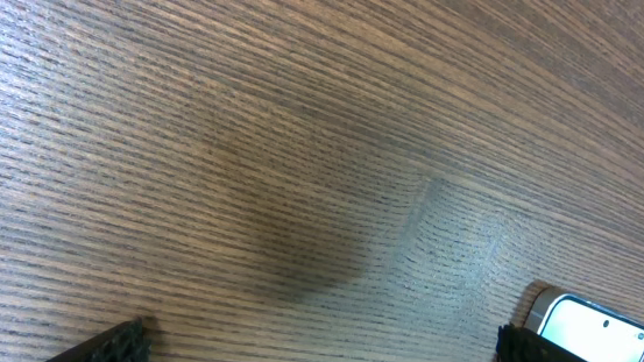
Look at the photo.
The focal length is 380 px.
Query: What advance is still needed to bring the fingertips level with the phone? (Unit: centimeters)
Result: 4.7 cm
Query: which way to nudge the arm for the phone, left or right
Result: right
